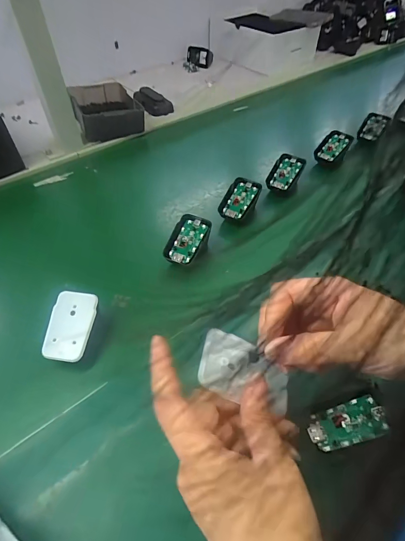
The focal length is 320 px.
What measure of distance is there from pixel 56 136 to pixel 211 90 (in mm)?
416

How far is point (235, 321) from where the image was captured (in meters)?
0.38

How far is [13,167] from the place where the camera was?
20.12 inches

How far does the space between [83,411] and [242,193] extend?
1.127ft

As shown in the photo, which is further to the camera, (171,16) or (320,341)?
(171,16)

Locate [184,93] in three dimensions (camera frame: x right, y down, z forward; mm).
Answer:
(-44, -443, 799)

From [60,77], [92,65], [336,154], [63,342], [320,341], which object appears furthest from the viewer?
[92,65]

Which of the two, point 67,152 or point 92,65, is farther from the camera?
point 92,65

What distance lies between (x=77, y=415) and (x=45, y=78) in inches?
18.90

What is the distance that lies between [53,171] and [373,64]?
101.2cm

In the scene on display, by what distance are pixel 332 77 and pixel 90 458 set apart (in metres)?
1.04

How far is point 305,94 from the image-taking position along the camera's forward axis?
831 millimetres

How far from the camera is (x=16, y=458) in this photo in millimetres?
272

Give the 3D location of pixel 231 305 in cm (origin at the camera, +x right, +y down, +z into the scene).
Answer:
(3.5, 4.2, 38.6)

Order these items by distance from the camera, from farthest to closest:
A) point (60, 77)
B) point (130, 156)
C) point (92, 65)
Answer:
point (92, 65), point (130, 156), point (60, 77)

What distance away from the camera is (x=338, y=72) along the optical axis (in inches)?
35.47

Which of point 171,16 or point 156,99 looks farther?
point 171,16

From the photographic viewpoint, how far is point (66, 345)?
1.044ft

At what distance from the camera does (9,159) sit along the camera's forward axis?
1.647 feet

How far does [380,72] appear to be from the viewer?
0.99 metres

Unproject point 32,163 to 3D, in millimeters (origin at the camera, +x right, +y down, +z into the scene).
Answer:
(-293, -184, 552)

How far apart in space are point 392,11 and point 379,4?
0.153 feet

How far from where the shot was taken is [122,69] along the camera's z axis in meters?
1.34
